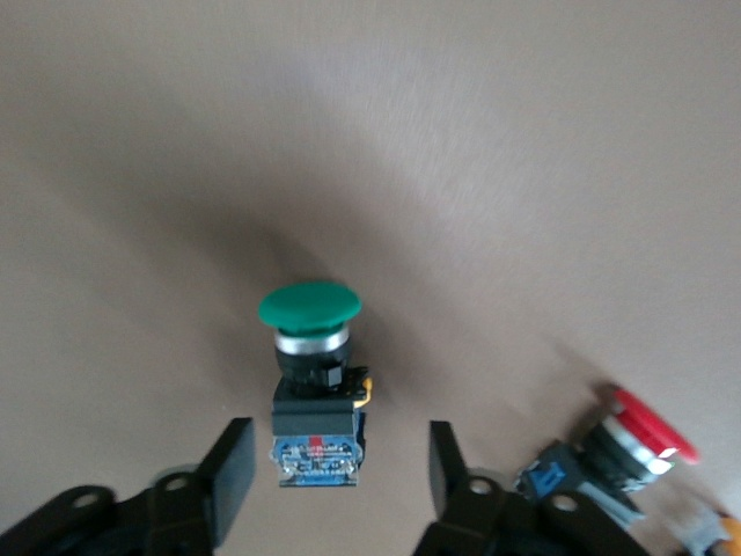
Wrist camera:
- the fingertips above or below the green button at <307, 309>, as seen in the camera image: below
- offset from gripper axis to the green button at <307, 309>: 1.3 cm left / 4.8 cm up
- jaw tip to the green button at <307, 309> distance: 5.1 cm
